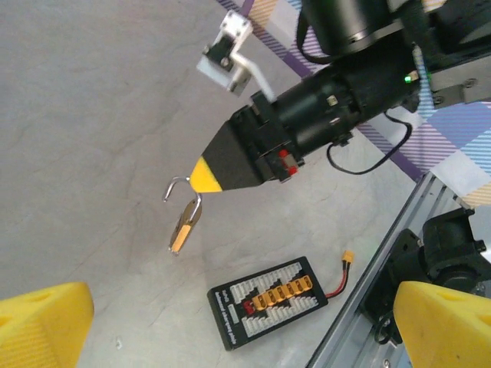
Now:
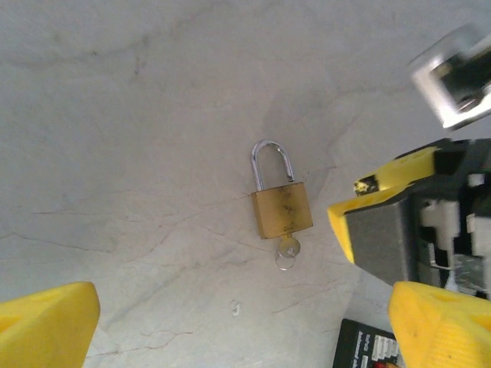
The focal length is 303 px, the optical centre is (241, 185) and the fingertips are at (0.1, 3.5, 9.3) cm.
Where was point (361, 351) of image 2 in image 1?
[225, 303]
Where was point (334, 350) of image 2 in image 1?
[213, 317]
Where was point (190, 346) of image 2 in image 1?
out of view
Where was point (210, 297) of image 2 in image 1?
[91, 350]
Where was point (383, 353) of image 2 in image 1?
[243, 294]
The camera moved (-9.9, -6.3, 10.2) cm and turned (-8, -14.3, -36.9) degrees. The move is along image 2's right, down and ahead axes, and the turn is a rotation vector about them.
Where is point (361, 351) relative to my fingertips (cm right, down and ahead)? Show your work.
Match in image 1: (225, 303)
Lens distortion: small
Corrected for the turn = (225, 303) rotated by (8, 14.3, 36.9) degrees = (243, 250)
Parallax in x = 243 - 361 = -118 px
Pixels from centre = 243 - 241 = 2 px
Depth = (focal length · move right - pixels from centre · move ahead) / parallax = (303 · (-9.9) - 2 · 10.2) / (-118) = (-2999.7 - 20.4) / (-118) = -3020.1 / (-118) = 25.6 cm
Right of the camera ≈ 10.3 cm
Down from the camera ≈ 14.3 cm
Offset = (right, down, depth) - fingertips = (10.3, 14.3, 25.6) - (0.1, 3.5, 9.3) = (10.2, 10.8, 16.3) cm
Would the fingertips close on that exact spot? no
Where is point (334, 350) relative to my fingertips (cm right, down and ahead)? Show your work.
Match in image 1: (213, 317)
Lens distortion: small
Corrected for the turn = (213, 317) rotated by (8, 14.3, 36.9) degrees = (227, 252)
Parallax in x = 227 - 334 = -107 px
Pixels from centre = 227 - 241 = -14 px
Depth = (focal length · move right - pixels from centre · move ahead) / parallax = (303 · (-9.9) - (-14) · 10.2) / (-107) = (-2999.7 - (-142.8)) / (-107) = -2856.9 / (-107) = 26.7 cm
Right of the camera ≈ 8.3 cm
Down from the camera ≈ 14.8 cm
Offset = (right, down, depth) - fingertips = (8.3, 14.8, 26.7) - (0.1, 3.5, 9.3) = (8.2, 11.3, 17.4) cm
Would the fingertips close on that exact spot? no
